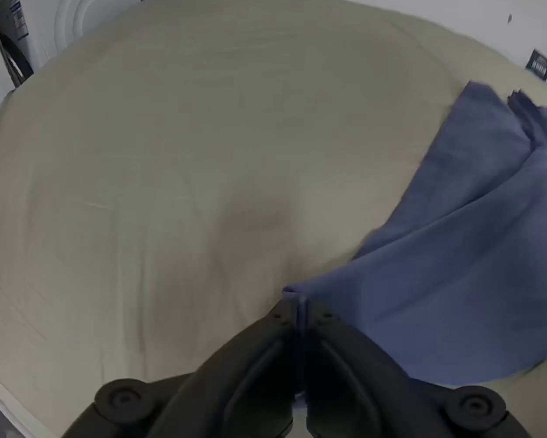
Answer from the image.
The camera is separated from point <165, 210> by 0.160 m.
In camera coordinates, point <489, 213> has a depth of 0.151 m.
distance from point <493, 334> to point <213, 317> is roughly 0.181 m
